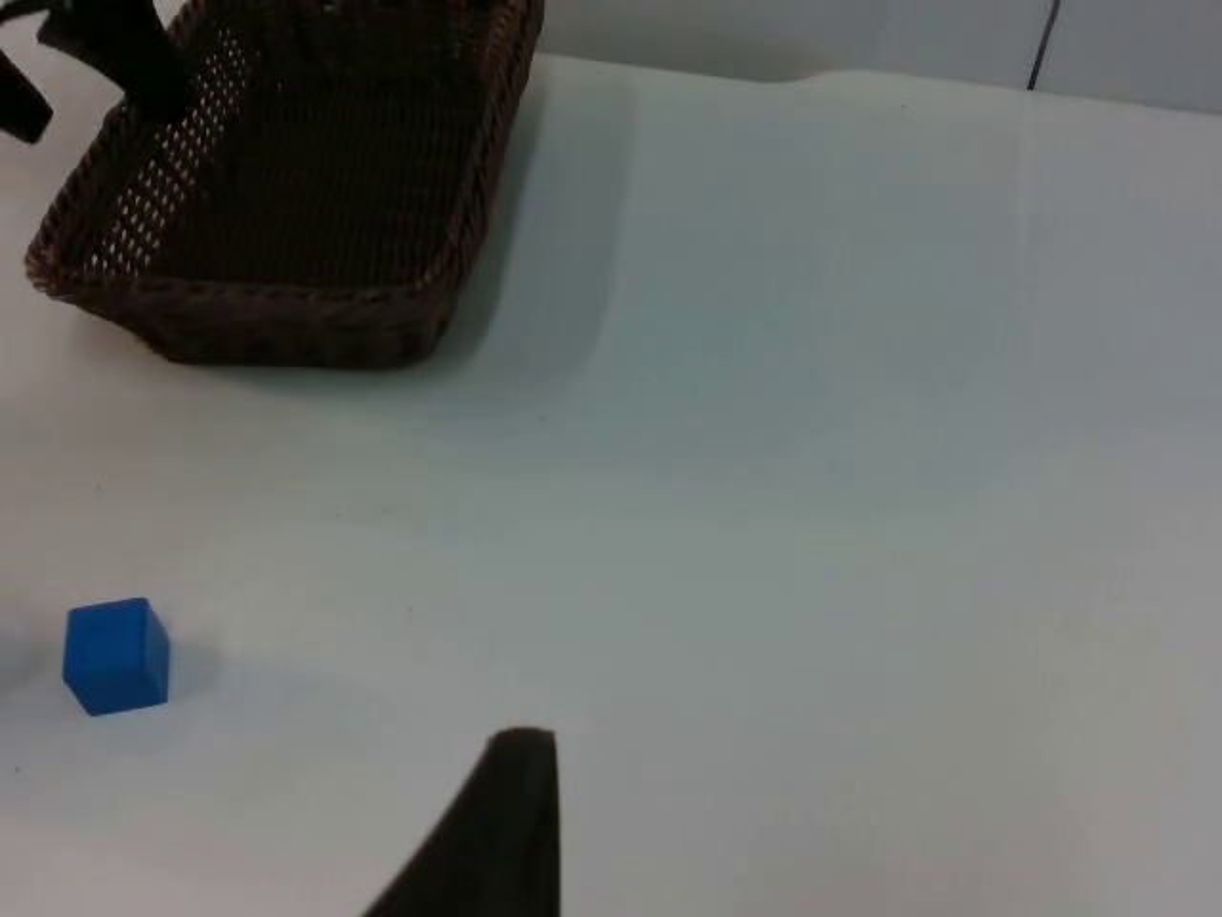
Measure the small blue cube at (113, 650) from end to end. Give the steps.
Actual span ~ 4.0 cm
Opposite edges: (106, 604), (124, 710)
Span in the image = sqrt((124 - 106)**2 + (710 - 604)**2) = 108 px
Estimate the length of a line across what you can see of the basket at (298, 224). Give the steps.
Actual span ~ 19.0 cm
Opposite edges: (67, 184), (495, 184)
Span in the image = 495 - 67 = 428 px
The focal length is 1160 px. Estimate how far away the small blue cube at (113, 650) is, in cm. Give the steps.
Depth = focal length * actual span / span in the image = 1160 * 4.0 / 108 = 43.0 cm
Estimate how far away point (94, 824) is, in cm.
40.9
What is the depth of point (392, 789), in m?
0.418
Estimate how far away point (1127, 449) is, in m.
0.528
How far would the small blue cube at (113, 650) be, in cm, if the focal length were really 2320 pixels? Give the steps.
Depth = focal length * actual span / span in the image = 2320 * 4.0 / 108 = 85.9 cm
